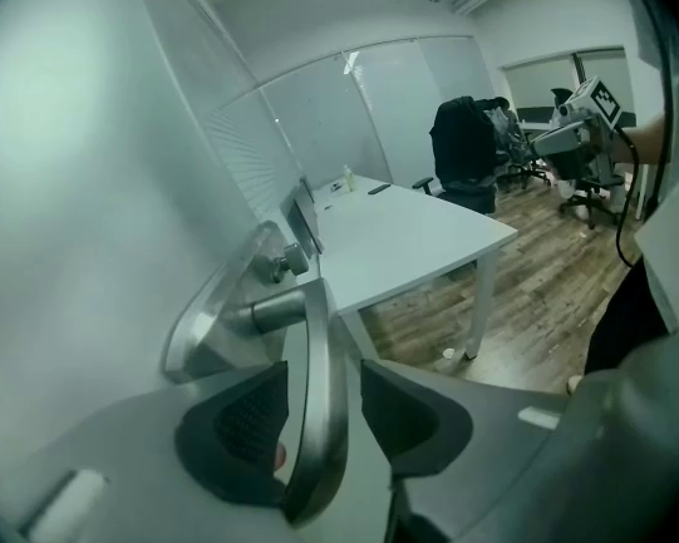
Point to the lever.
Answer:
[314,379]

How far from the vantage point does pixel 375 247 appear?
24.62 inches

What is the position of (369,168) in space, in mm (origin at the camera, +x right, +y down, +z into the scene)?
(421, -1388, 2351)

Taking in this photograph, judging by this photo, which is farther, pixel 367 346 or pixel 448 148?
pixel 448 148

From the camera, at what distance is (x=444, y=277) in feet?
4.409

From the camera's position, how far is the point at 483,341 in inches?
34.20

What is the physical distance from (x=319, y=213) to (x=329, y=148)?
1476mm

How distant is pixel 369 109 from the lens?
1938 mm

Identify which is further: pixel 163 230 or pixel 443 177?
pixel 443 177

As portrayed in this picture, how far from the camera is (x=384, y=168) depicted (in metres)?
2.374

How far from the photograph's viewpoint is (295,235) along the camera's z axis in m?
0.615

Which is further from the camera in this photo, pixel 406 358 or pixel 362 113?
pixel 362 113

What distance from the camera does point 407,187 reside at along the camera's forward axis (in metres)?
2.520

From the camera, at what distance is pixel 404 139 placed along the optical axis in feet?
7.141

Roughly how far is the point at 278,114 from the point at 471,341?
281.5cm

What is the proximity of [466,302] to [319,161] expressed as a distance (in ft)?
7.363

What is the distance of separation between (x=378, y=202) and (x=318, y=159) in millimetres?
1686

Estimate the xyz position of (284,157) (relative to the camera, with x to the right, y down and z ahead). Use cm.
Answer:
(-34.1, -72.8, 105.2)
